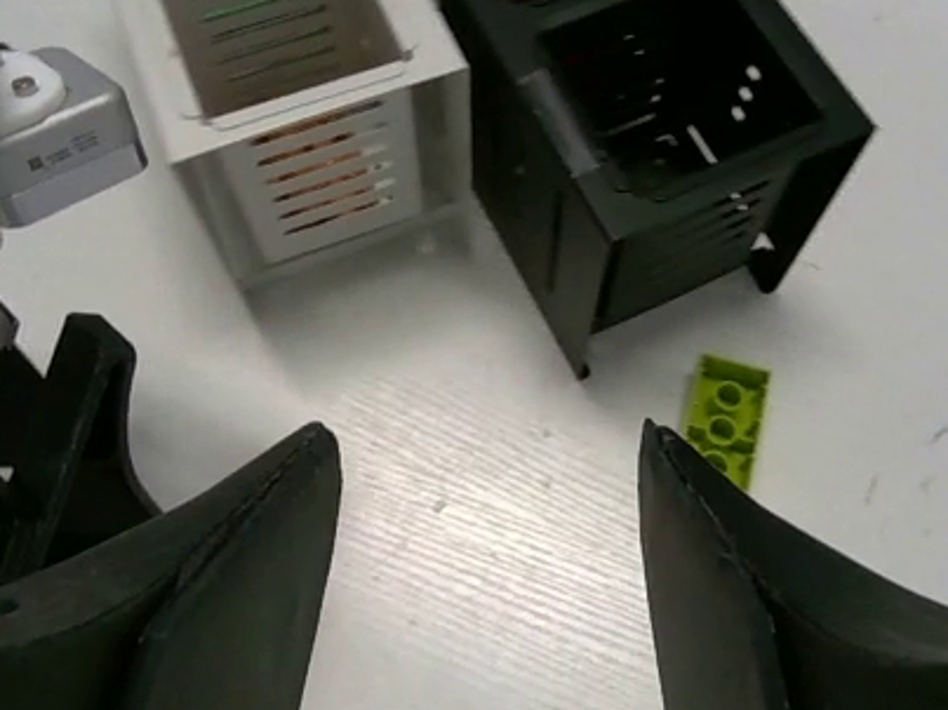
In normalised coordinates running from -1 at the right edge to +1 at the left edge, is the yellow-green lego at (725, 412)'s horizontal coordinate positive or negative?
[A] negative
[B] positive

A

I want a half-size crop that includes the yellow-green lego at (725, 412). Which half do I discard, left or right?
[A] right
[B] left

B

